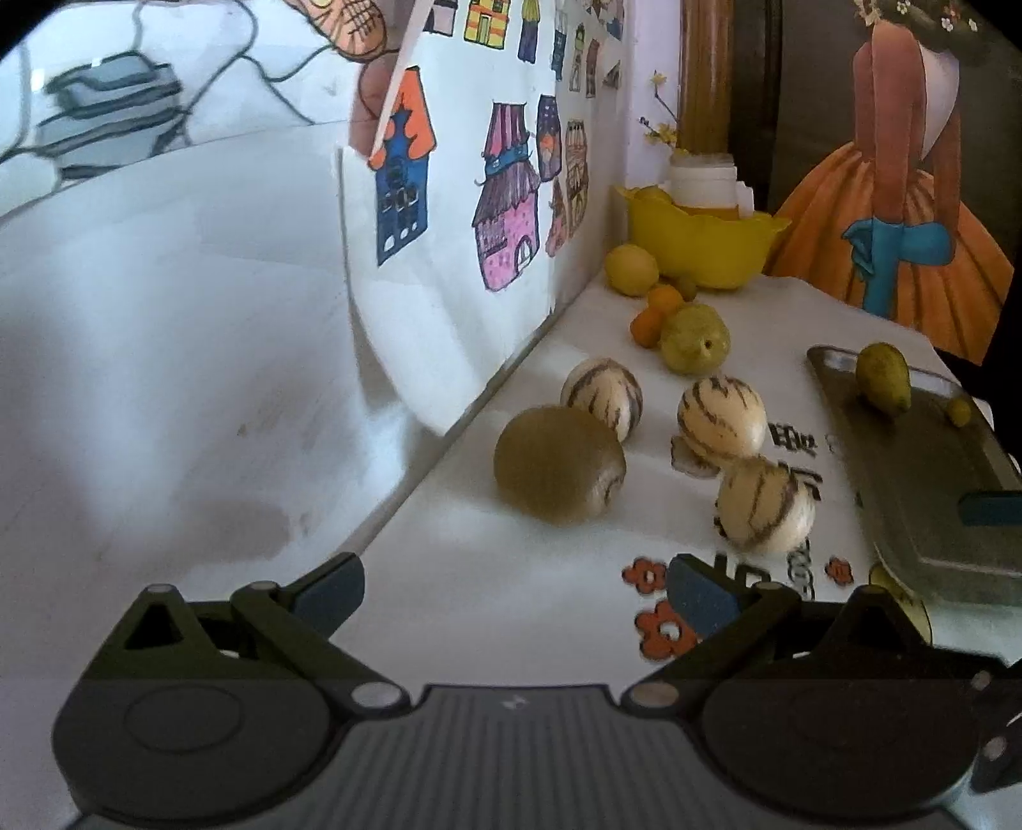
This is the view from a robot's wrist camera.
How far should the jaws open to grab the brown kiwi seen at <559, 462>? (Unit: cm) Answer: ~5.8 centimeters
